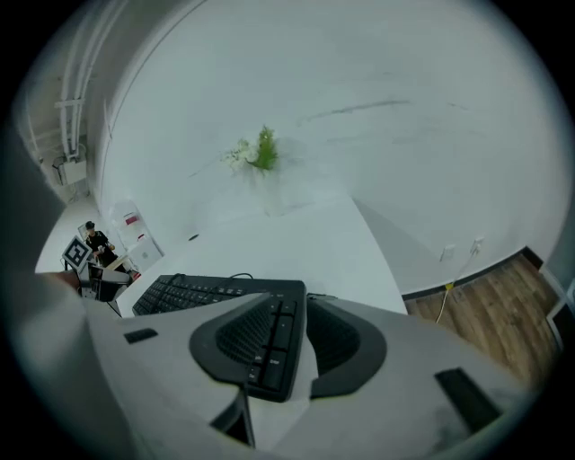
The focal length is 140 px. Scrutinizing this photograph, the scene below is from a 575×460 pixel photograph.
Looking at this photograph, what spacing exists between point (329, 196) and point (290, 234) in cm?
23.7

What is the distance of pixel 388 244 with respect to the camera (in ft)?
1.68

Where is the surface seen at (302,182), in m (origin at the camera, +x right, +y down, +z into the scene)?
(0.055, -0.171, 0.497)

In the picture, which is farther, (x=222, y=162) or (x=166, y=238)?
(x=166, y=238)

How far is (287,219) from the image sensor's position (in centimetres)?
46.1

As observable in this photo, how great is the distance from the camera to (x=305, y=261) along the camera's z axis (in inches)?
10.19

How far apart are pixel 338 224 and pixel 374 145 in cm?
31.9

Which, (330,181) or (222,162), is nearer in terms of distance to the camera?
(330,181)

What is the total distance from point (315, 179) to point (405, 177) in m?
0.34

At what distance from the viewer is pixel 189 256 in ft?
1.53

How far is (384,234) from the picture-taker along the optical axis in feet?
1.63

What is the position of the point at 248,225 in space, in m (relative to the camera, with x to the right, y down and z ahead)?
(-0.158, -0.008, 0.530)

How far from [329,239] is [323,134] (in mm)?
362

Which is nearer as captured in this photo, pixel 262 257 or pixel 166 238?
pixel 262 257

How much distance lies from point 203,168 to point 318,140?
1.776ft

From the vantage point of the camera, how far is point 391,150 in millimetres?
362

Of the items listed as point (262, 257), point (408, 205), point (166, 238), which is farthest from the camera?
point (166, 238)

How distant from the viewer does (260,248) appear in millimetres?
357

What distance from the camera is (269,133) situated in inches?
14.71

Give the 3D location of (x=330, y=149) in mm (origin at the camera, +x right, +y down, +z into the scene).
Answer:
(146, -270, 419)

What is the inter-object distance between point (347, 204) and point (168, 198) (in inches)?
41.75

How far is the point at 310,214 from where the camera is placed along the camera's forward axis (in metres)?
0.44

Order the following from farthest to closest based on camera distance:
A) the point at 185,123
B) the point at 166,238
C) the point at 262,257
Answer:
the point at 166,238, the point at 185,123, the point at 262,257
